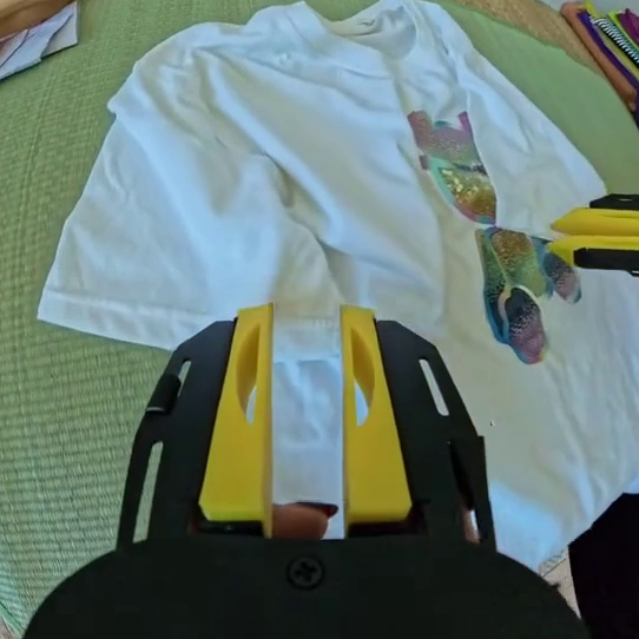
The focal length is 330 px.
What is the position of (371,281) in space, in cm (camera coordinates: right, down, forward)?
(3.9, -2.8, 24.4)

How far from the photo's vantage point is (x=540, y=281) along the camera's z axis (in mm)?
291

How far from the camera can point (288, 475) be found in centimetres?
21.1

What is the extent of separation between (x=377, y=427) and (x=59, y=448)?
22.3 cm

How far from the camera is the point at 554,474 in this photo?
0.26 meters

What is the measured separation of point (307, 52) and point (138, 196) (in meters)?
0.22

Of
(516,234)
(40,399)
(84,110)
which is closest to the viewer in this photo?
(40,399)

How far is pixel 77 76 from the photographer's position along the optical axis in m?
0.22

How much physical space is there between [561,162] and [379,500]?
0.48 m

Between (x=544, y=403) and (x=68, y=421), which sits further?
(x=544, y=403)

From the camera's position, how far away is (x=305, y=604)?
0.138 ft

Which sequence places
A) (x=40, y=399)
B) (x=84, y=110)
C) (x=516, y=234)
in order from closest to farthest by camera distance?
(x=40, y=399)
(x=84, y=110)
(x=516, y=234)

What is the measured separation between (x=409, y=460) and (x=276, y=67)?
337mm

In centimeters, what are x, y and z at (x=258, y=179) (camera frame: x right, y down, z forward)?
(-4.5, -10.4, 23.4)

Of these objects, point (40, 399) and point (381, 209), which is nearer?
point (40, 399)

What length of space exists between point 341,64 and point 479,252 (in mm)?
231

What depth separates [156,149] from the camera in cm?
22.3

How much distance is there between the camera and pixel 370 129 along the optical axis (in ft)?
0.90

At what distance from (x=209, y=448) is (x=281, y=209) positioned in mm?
192

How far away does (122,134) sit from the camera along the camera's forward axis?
0.723 ft

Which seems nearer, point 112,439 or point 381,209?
point 112,439

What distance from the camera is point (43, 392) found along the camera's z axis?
180mm

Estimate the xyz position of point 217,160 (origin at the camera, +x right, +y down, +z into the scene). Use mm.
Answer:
(-77, -122, 232)
